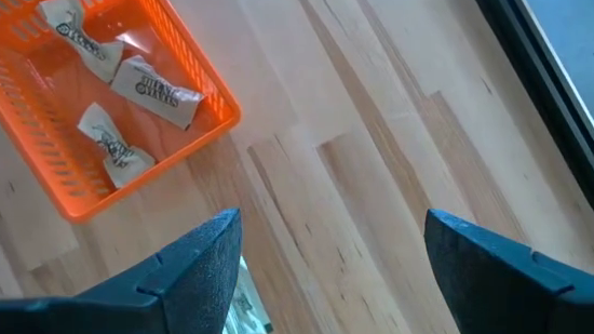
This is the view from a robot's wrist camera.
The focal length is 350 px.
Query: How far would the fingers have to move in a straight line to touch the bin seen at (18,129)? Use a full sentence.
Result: The gap between the jaw tips and the bin seen at (18,129) is about 7.5 inches.
